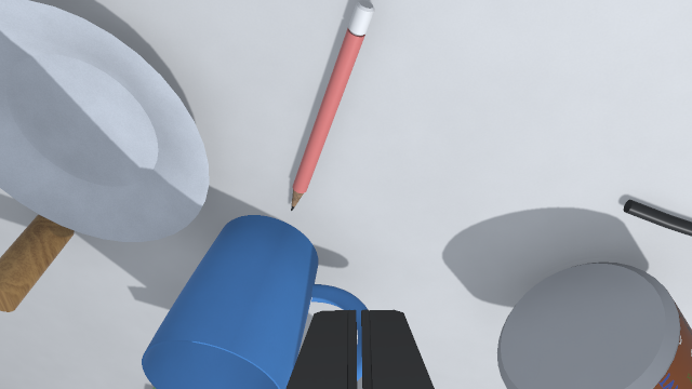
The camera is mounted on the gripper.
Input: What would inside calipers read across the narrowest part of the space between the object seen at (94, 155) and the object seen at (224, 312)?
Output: 0.7 in
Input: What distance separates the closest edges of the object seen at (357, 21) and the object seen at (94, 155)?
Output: 1.7 in
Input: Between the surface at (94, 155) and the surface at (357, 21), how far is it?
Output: 6.8 in
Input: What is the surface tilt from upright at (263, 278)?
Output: 4°
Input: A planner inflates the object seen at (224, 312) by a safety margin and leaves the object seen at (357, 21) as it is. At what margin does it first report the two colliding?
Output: 0.6 in
